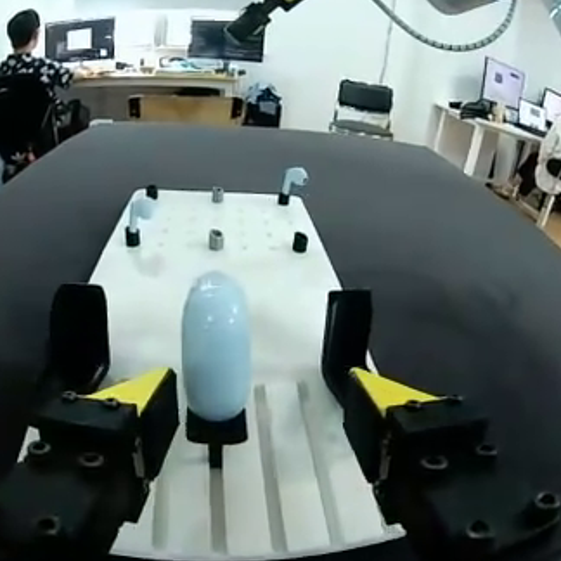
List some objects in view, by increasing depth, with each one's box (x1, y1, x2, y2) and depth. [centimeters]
1. light blue capsule object: [182, 272, 253, 422]; 11.2 cm
2. light blue plastic part: [280, 166, 308, 196]; 32.3 cm
3. black office chair: [329, 80, 393, 140]; 188.7 cm
4. computer monitor: [481, 57, 525, 109]; 216.7 cm
5. computer monitor: [45, 17, 116, 62]; 219.6 cm
6. computer monitor: [187, 19, 265, 62]; 230.2 cm
7. white desk: [431, 104, 544, 184]; 251.6 cm

